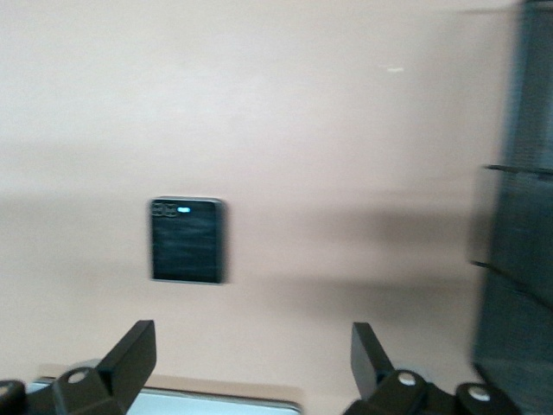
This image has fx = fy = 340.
Query: I want to know how far the black phone near column 187, row 240 is from the camera. Round it.
Result: 33cm
Query: I want to know how far the basket near column 519, row 216 is from the camera. Round it.
Result: 29cm
Query: I want to know how far pixel column 51, row 171 is from the camera. Round it.
Result: 34cm
Query: I want to know how far pixel column 59, row 234 is from the camera. Round it.
Result: 35cm
